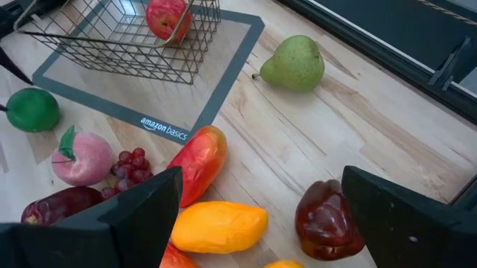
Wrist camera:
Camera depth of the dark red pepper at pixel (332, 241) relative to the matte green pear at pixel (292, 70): closer.
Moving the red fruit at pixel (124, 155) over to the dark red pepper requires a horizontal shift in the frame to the right.
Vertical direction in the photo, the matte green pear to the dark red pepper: down.
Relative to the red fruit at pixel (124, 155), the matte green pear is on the right in the image.
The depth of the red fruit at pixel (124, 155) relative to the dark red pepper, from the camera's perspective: farther.
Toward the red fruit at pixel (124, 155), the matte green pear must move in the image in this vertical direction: down.
